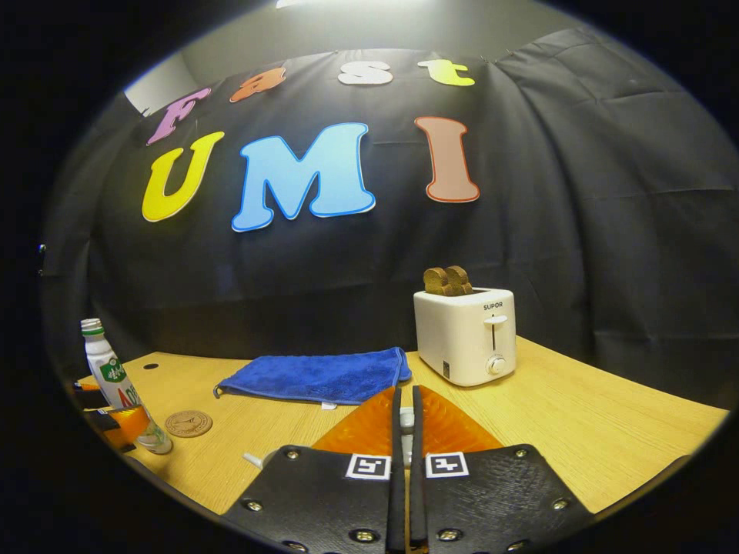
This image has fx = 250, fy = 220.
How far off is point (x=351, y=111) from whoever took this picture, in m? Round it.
It's about 0.55 metres away.
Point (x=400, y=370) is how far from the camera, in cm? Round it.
The camera is 38 centimetres from point (x=400, y=370).
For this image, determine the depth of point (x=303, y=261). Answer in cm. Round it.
It's about 53 centimetres away.
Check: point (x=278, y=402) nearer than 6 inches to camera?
no
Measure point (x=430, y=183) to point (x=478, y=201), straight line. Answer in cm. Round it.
approx 14 centimetres
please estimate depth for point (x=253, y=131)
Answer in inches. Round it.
20 inches, roughly.
